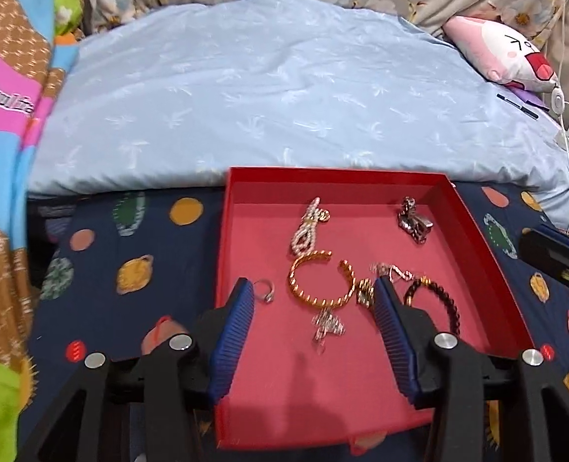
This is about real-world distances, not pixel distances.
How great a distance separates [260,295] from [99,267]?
0.536 ft

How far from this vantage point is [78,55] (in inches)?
19.58

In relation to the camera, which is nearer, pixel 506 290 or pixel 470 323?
pixel 506 290

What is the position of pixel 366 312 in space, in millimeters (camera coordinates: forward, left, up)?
(251, -69, -71)

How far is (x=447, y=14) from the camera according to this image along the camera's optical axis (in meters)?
0.763

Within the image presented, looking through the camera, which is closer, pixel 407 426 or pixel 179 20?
pixel 407 426

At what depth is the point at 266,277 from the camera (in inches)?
10.54

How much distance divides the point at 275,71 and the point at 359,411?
1.652 ft

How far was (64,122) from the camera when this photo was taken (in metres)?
0.335

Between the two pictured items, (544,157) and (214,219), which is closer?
(214,219)

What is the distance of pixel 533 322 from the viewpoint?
238mm

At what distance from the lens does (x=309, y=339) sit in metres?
0.234

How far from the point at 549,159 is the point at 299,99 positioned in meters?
0.505

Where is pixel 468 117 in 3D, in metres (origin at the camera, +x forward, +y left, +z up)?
(0.465, -0.342, 0.208)

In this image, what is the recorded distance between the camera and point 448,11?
0.750m

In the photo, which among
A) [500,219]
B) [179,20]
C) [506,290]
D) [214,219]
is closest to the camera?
[506,290]

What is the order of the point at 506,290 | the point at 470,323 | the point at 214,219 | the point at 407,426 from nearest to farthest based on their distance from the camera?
the point at 407,426 → the point at 506,290 → the point at 470,323 → the point at 214,219

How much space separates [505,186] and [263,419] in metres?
0.463

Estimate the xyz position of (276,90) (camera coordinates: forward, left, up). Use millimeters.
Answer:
(428, 15, 211)

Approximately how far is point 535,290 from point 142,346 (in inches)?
16.19

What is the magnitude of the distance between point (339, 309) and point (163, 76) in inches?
17.60

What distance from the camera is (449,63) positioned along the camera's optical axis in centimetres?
71.7

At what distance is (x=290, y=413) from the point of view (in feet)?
0.636
